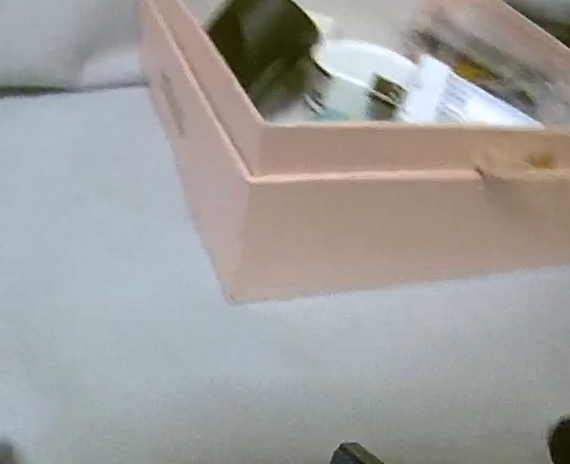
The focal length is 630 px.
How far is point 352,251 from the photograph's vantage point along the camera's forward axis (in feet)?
0.687

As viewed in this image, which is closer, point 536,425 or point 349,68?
point 536,425

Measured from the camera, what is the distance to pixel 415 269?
0.227 m

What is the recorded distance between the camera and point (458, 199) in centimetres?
21.1

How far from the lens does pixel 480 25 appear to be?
35.9 cm

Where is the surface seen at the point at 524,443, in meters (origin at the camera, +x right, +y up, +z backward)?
(0.078, -0.063, -0.181)

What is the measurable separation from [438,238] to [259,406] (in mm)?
90

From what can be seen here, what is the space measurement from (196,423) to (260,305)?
2.10 inches

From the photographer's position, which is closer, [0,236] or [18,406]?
[18,406]

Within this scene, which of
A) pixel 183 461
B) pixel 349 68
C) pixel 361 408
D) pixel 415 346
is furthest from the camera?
pixel 349 68

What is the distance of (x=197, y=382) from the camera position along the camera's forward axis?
17.8 centimetres

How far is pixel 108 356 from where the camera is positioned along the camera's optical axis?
18.0cm

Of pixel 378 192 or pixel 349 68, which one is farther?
pixel 349 68

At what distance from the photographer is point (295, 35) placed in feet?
0.935

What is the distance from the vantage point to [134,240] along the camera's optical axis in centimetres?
22.6

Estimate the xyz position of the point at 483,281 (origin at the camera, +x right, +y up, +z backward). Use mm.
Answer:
(79, -18, -242)

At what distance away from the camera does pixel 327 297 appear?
21.9 centimetres

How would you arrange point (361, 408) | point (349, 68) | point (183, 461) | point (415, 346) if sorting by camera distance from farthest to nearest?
point (349, 68), point (415, 346), point (361, 408), point (183, 461)

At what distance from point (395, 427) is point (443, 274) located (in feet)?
0.246

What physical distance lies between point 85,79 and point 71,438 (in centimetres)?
22.0

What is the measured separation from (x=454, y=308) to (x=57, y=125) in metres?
0.195

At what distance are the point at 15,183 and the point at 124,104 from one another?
0.085 m

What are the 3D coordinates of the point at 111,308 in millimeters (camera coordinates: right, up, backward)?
(-55, -24, -196)
